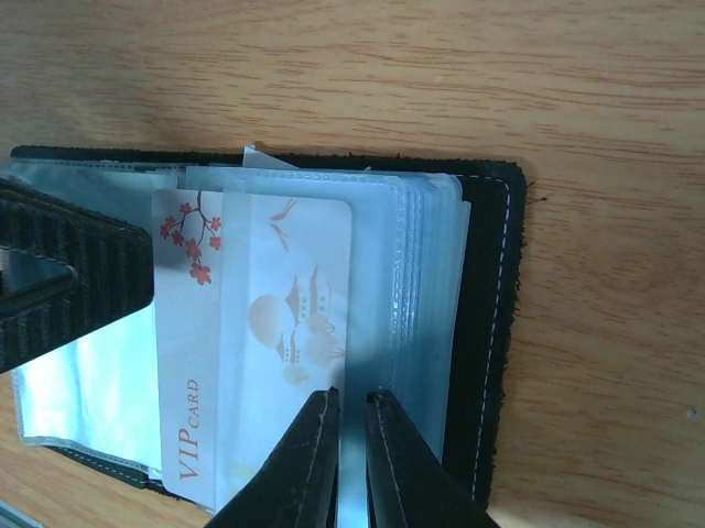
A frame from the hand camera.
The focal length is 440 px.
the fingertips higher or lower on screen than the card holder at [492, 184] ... lower
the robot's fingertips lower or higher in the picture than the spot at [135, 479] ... higher
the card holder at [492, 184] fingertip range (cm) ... 6
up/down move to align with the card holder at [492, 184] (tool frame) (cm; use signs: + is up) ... 5
